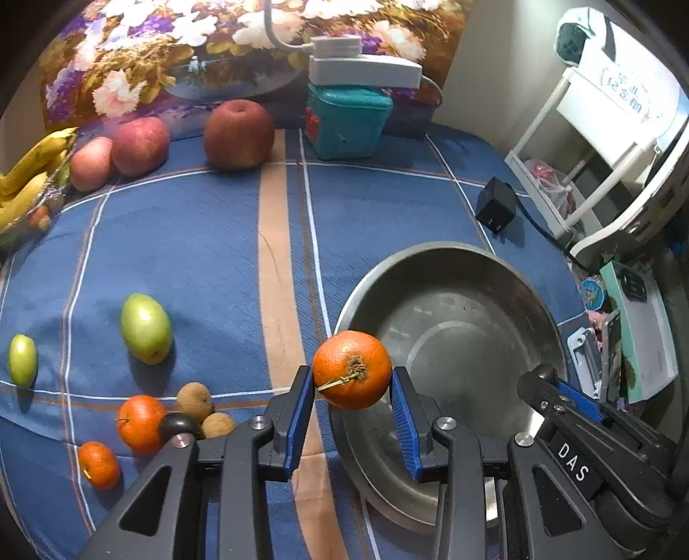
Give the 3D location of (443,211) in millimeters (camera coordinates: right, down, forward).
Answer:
(107, -103, 273)

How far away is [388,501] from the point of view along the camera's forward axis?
12.2 cm

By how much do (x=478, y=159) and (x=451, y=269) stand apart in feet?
0.945

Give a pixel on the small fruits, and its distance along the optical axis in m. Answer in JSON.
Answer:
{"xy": [190, 411], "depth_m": 0.131}

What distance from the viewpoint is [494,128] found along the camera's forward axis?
1.302 feet

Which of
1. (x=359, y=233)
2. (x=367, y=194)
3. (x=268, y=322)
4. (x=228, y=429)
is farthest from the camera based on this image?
(x=367, y=194)

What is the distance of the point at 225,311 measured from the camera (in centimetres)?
17.5

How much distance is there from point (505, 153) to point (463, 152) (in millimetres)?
214

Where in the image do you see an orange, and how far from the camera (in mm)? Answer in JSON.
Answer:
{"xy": [352, 369], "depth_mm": 104}

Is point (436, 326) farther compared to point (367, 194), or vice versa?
point (367, 194)

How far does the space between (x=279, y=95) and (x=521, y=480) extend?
38.2cm

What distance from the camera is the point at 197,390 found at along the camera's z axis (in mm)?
140

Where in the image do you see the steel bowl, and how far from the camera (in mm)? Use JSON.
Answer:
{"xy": [495, 276], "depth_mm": 222}

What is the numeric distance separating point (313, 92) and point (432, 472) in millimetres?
311

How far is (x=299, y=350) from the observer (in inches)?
7.01

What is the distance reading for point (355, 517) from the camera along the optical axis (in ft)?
0.455

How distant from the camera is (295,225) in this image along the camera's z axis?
0.709ft

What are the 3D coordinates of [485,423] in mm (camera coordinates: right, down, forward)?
(116, 102, 186)

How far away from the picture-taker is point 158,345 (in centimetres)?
13.6

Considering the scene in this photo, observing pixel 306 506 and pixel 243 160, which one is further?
pixel 243 160
